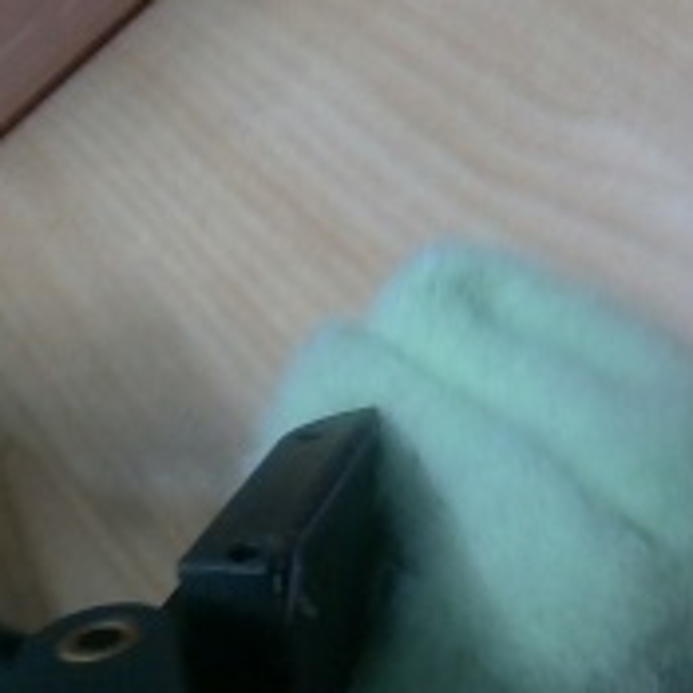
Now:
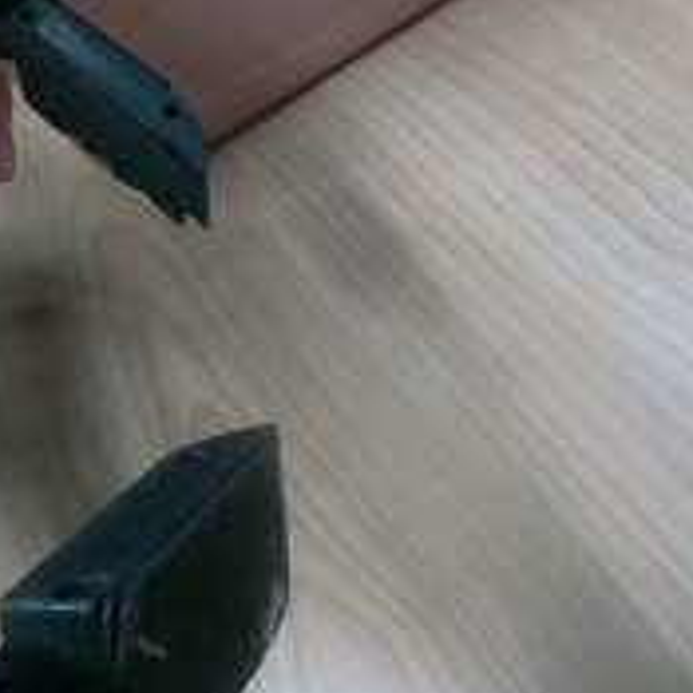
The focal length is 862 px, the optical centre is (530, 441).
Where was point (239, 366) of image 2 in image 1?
[44, 386]
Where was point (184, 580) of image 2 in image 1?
on the gripper
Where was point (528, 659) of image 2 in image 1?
out of view
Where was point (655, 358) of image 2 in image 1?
hidden
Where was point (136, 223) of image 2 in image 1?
out of view
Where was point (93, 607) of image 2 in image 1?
on the gripper
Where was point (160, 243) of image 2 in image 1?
out of view
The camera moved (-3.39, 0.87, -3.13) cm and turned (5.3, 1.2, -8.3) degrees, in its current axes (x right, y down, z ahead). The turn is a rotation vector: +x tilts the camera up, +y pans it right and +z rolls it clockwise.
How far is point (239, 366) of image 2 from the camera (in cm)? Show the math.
Match in image 1: (44, 386)
Lens distortion: small
Corrected for the turn = (44, 386) rotated by (-5.3, -1.2, 8.3) degrees = (30, 394)
Shift in x = 30 − 239 = -209 px
Pixels from centre = 30 − 530 = -500 px
Depth = (focal length × move right − pixels from centre × move ahead) / shift = (862 × (-3.39) − (-500) × (-3.13)) / (-209) = (-2922.18 − 1565) / (-209) = -4487.18 / (-209) = 21.5 cm
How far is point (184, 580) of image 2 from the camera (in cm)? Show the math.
Match in image 1: it moves with the camera, so can't triangulate
Estimated depth ≈ 7.3 cm
